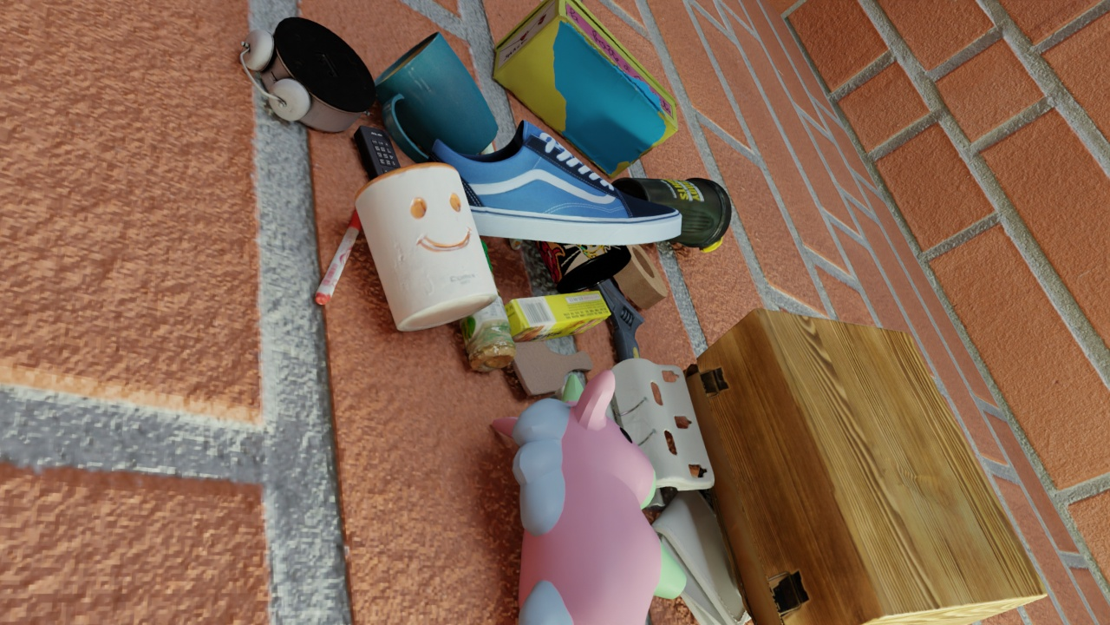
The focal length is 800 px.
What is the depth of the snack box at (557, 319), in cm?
73.3
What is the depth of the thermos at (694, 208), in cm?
103.3
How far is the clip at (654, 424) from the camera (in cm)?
70.9
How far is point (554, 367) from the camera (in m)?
0.715
